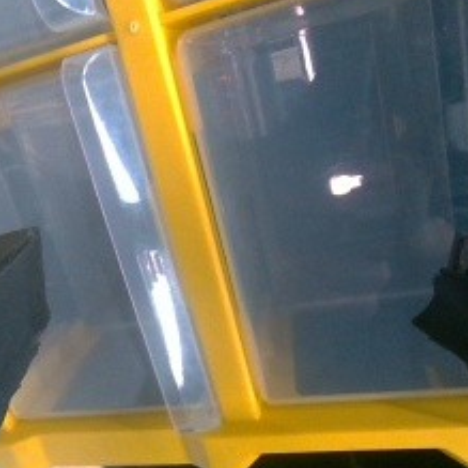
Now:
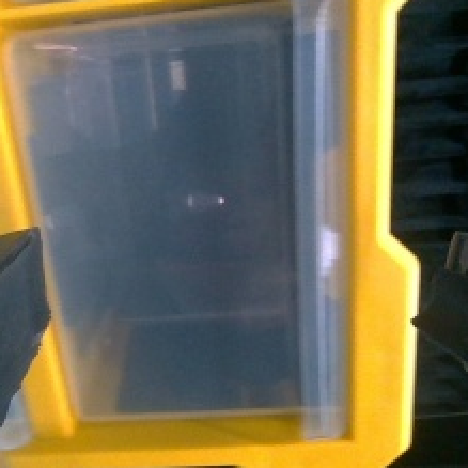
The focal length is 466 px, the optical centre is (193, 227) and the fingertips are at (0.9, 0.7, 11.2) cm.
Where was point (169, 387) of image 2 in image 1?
[354, 368]
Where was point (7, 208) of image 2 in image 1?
[188, 198]
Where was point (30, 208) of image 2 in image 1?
[209, 196]
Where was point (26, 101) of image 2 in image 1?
[200, 95]
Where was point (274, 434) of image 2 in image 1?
out of view
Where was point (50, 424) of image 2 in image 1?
[238, 407]
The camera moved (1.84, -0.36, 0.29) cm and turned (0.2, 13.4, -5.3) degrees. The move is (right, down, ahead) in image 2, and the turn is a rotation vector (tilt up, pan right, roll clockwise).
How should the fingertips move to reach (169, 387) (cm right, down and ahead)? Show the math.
In image 1: (354, 368)
Lens distortion: small
Corrected for the turn = (354, 368) rotated by (-0.2, -13.4, 5.3) degrees = (227, 372)
Disparity in x = 227 - 169 = 58 px
Pixels from centre = 227 - 193 = 34 px
Depth = (focal length · move right - pixels from centre · move ahead) / disparity = (466 · 1.84 - 34 · 0.29) / 58 = (857.44 - 9.86) / 58 = 847.58 / 58 = 14.6 cm
Right of the camera = (x - centre x) · depth / focal length = (169 - 193) · 14.6 / 466 = -0.8 cm
Down from the camera = (y - centre y) · depth / focal length = (387 - 227) · 14.6 / 466 = 5.0 cm
Offset = (right, down, depth) - fingertips = (-0.8, 5.0, 14.6) - (0.9, 0.7, 11.2) = (-1.7, 4.3, 3.4) cm
Is that point where the fingertips would close? no
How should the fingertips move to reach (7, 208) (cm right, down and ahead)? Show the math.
In image 1: (188, 198)
Lens distortion: small
Corrected for the turn = (188, 198) rotated by (-0.2, -13.4, 5.3) degrees = (80, 193)
Disparity in x = 80 - 7 = 73 px
Pixels from centre = 80 - 193 = -113 px
Depth = (focal length · move right - pixels from centre · move ahead) / disparity = (466 · 1.84 - (-113) · 0.29) / 73 = (857.44 - (-32.77)) / 73 = 890.21 / 73 = 12.2 cm
Right of the camera = (x - centre x) · depth / focal length = (7 - 193) · 12.2 / 466 = -4.9 cm
Down from the camera = (y - centre y) · depth / focal length = (208 - 227) · 12.2 / 466 = -0.5 cm
Offset = (right, down, depth) - fingertips = (-4.9, -0.5, 12.2) - (0.9, 0.7, 11.2) = (-5.8, -1.2, 1.0) cm
Is that point where the fingertips would close? no
